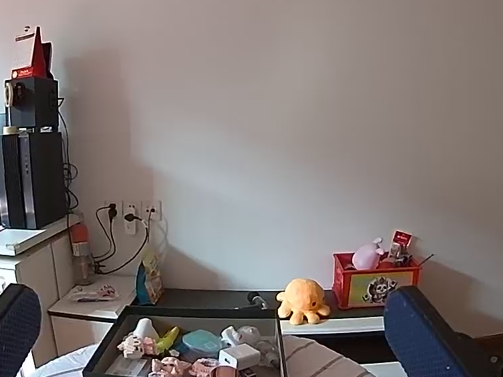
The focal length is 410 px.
Q: What's the distance from my viewpoint to the red box located at x=356, y=289? A rough figure will do.
A: Close to 1.4 metres.
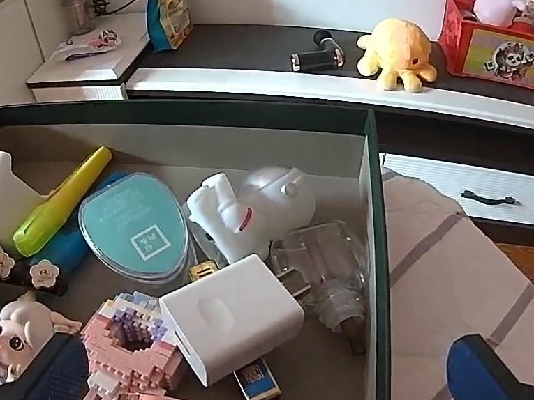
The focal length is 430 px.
Q: What's the distance from my viewpoint to the teal lid? A rough figure will do.
A: Close to 0.2 metres.
